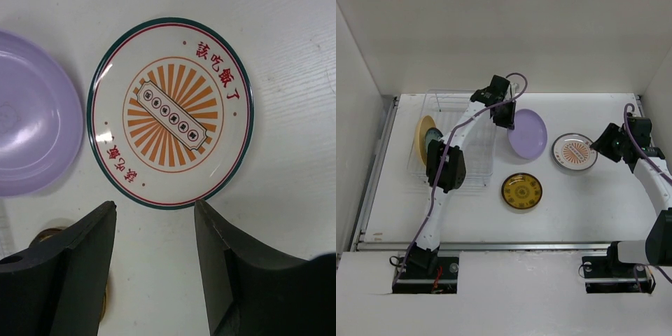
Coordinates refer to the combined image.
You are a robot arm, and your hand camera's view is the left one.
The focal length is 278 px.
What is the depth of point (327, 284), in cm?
3.3
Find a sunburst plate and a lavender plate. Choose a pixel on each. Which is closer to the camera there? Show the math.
Sunburst plate: at (170, 112), depth: about 27.0 cm
Lavender plate: at (5, 112), depth: about 33.5 cm
Comparison: 27.0 < 33.5
Answer: sunburst plate
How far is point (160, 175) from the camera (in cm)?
28.4
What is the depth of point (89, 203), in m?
0.359
